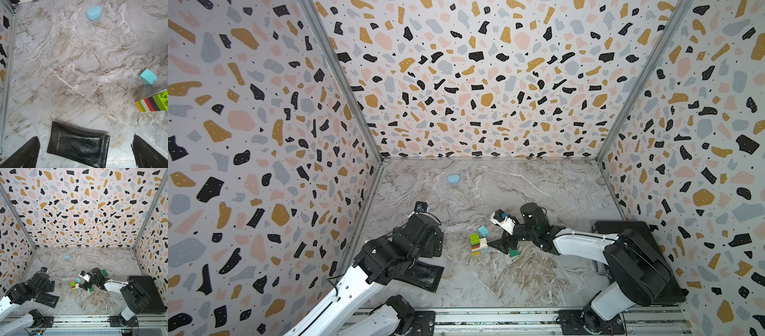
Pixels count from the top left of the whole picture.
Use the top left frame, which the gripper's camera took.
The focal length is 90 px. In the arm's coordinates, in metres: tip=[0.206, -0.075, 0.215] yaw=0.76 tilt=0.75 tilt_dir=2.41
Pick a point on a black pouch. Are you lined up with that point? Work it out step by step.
Black pouch: at (77, 146)
Spot straight below the gripper: (90, 124)
Error right in the picture ≈ -0.037 m
Error up in the picture ≈ -0.056 m
Picture right, in the arm's axes = (cos(yaw), sin(yaw)) = (cos(0.76), sin(0.76)) = (0.725, 0.689)
Picture up, in the arm's axes = (-sin(yaw), cos(yaw)) = (-0.689, 0.725)
Move = error right · picture right + error up · picture up = -0.037 · (0.725, 0.689) + (-0.056) · (-0.689, 0.725) = (0.012, -0.066) m
New position = tip + move = (0.206, -0.075) + (0.012, -0.066) = (0.218, -0.141) m
Length of the move = √(0.012² + (-0.066)²) = 0.067 m
Lined up (within 0.02 m)? 0.067 ≥ 0.02, so no
